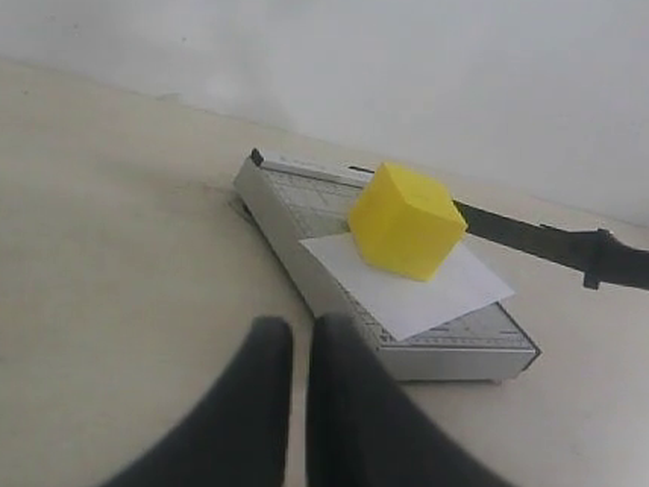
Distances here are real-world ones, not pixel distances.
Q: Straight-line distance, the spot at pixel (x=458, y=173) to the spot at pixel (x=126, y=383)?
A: 24.9 inches
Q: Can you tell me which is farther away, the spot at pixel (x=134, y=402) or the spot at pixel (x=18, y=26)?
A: the spot at pixel (x=18, y=26)
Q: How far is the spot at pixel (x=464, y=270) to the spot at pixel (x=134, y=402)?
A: 13.0 inches
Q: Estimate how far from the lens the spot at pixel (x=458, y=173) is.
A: 37.3 inches
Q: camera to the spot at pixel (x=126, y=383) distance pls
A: 15.9 inches
